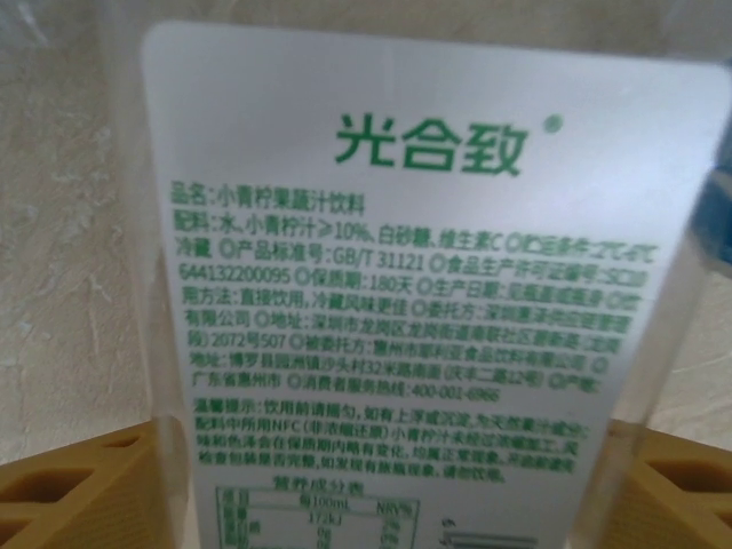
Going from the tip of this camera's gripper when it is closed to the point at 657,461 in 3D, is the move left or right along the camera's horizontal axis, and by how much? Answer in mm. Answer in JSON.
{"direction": "right", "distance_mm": 46}

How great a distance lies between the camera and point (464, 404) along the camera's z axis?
0.054 meters

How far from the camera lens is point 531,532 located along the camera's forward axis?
62 millimetres

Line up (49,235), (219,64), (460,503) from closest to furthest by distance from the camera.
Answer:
(219,64)
(460,503)
(49,235)

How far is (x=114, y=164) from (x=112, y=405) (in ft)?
0.195

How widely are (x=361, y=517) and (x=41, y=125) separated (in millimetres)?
88

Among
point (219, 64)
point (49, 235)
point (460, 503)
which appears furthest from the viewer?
point (49, 235)

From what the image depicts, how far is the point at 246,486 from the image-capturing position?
6.0 cm

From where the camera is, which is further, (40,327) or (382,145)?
(40,327)

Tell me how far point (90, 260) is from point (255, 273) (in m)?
0.064

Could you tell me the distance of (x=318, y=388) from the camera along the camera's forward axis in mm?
54

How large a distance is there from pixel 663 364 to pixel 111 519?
0.113m

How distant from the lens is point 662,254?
4.5 cm

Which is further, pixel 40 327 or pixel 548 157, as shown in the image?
pixel 40 327

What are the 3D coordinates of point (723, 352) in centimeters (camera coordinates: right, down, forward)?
(8.1, 1.8, 9.8)

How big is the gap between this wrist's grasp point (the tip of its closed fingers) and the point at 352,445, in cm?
3.8

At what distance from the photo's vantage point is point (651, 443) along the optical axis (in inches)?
2.92

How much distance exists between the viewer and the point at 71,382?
105mm

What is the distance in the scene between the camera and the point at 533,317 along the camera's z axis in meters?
0.049

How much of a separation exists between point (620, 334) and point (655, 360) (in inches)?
2.55

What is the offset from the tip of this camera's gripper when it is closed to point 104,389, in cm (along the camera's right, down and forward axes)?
(-6.2, -0.6, 1.2)

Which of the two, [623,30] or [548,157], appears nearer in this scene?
[548,157]

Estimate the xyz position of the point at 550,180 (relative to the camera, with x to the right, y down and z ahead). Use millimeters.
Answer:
(18, -9, 42)

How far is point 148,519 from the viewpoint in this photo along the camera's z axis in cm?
7.8

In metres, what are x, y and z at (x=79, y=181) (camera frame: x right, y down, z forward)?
(-0.055, -0.018, 0.086)

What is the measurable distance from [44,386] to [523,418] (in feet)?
0.358
